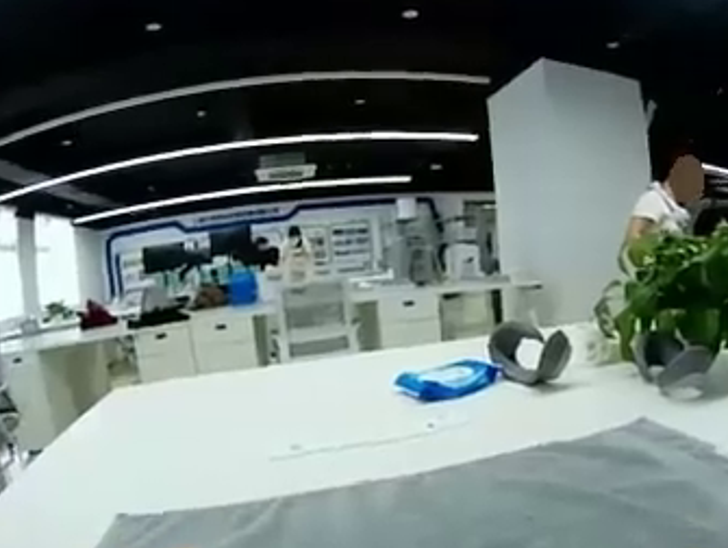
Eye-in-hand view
point (357, 107) vs point (485, 503) nearer camera ... point (485, 503)
point (646, 522) range from camera (cm) ... 30
point (377, 118) depth from viewpoint (cm) ... 529
depth margin point (116, 118) over point (194, 359) (cm) ... 149
depth to point (653, 11) (cm) ... 251
point-to-point distance point (194, 359)–point (485, 503) (cm) ... 260
